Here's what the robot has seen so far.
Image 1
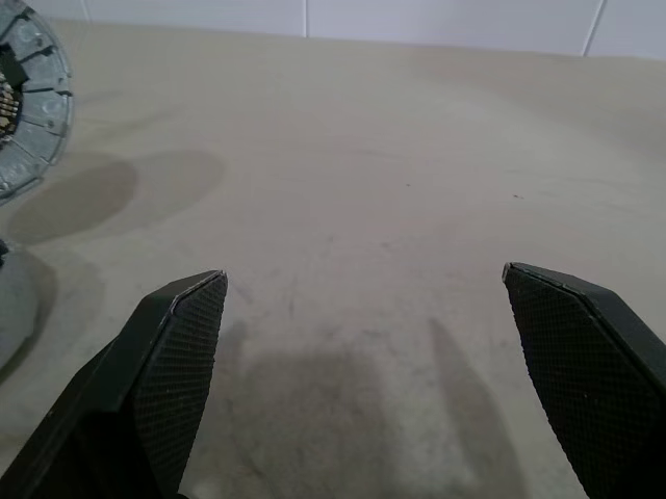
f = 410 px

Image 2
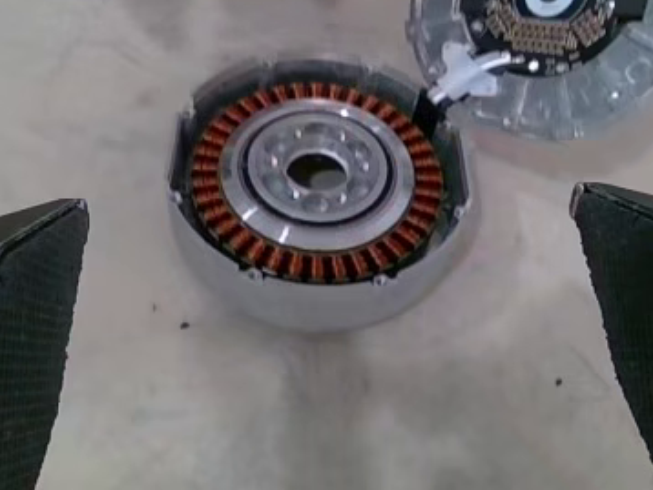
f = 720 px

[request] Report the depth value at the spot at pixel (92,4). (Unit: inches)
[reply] Roughly 11.2 inches.
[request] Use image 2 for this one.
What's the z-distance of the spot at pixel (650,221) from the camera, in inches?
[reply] Roughly 3.5 inches.
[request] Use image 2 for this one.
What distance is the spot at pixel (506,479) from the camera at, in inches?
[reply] Roughly 7.7 inches.
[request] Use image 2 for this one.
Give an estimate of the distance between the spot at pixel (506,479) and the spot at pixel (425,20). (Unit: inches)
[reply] Roughly 5.6 inches.
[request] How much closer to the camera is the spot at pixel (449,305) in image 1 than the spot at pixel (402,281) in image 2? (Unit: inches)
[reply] 1.7 inches.
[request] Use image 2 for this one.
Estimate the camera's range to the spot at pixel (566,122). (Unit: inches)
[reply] Roughly 8.2 inches.
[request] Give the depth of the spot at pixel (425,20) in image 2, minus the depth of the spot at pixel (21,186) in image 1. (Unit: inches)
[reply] 2.9 inches.
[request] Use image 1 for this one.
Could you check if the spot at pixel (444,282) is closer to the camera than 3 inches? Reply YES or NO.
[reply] NO.
